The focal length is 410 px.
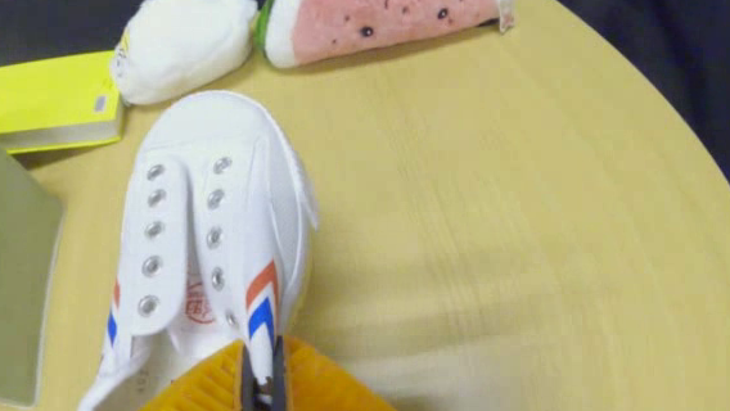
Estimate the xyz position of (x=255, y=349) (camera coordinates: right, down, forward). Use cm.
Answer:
(-3.3, 5.5, 12.5)

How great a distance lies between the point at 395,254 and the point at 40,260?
1.054ft

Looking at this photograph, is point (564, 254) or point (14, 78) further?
point (14, 78)

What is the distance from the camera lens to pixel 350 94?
1.354 feet

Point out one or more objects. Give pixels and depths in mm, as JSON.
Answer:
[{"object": "white soft ball", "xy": [183, 41], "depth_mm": 370}, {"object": "tabletop", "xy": [535, 249], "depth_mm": 296}, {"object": "white shoe", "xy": [210, 238], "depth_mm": 145}, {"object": "yellow packet", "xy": [46, 102], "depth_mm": 381}]

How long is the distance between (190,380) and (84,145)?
431 mm

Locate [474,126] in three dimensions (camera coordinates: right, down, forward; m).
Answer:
(0.104, -0.080, 0.369)

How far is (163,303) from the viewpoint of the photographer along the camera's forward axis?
12.4cm

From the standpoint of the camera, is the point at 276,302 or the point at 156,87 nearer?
the point at 276,302

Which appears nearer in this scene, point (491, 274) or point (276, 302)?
point (276, 302)

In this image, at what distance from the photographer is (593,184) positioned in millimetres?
322

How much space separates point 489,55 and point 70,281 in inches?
20.12

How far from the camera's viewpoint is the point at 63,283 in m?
0.30

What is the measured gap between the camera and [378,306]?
28.0cm

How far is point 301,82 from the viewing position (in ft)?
1.42

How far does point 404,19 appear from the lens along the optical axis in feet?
1.27

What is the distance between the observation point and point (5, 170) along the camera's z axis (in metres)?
0.27

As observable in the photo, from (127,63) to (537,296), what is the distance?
0.47 m
